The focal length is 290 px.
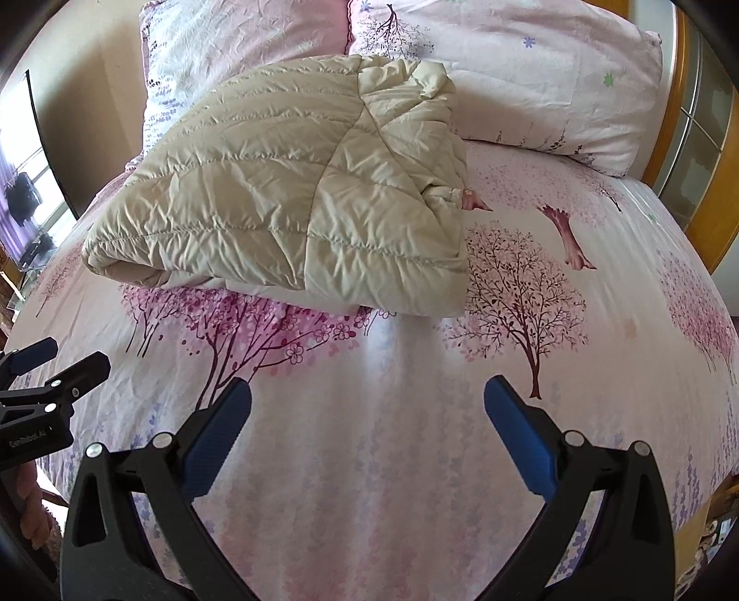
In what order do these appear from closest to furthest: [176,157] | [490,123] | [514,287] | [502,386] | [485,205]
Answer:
1. [502,386]
2. [176,157]
3. [514,287]
4. [485,205]
5. [490,123]

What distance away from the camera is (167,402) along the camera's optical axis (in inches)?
5.55

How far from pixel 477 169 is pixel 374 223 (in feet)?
0.84

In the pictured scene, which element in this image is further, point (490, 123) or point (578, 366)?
point (490, 123)

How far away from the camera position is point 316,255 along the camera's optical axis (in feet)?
0.44

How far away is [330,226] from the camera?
135mm

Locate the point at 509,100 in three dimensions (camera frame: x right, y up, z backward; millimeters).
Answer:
(205, 294, -301)

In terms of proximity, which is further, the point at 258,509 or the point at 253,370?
the point at 253,370

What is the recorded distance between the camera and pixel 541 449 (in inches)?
2.47

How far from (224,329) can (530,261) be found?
0.793ft

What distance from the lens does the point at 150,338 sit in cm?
16.7

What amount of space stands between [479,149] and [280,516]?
1.499 ft

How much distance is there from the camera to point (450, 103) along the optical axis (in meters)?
0.21

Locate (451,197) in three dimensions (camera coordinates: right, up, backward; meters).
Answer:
(0.050, 0.064, -0.161)

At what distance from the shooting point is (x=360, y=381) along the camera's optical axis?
15.4cm

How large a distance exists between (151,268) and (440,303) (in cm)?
20.5

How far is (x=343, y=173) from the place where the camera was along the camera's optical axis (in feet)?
0.50
